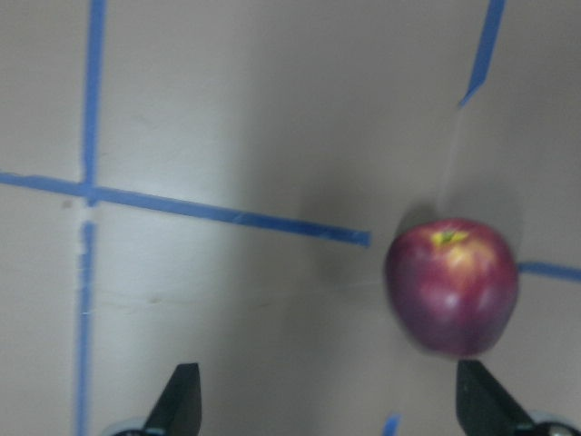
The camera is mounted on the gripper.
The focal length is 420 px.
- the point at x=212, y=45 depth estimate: 268 mm.
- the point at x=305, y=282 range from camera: 302 mm.
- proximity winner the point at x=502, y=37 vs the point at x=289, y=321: The point at x=502, y=37.
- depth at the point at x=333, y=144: 280 mm.
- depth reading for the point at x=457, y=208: 287 mm.
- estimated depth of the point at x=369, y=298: 304 mm.
